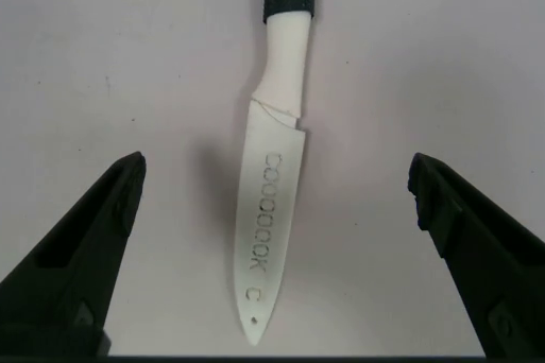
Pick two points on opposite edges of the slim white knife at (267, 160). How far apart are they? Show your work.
Physical size ≈ 2.6 cm
Opposite edges: (242, 157), (300, 165)
Size in the image = √((300 - 242)² + (165 - 157)²) = 59 px
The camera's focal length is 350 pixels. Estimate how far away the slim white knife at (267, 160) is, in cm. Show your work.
Depth = focal length · physical size / size in the image = 350 · 2.6 / 59 = 15.4 cm
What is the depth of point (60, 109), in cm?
15.8
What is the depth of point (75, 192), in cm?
16.0
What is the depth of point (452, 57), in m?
0.154
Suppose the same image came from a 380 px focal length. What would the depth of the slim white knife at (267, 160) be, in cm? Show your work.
Depth = focal length · physical size / size in the image = 380 · 2.6 / 59 = 16.7 cm
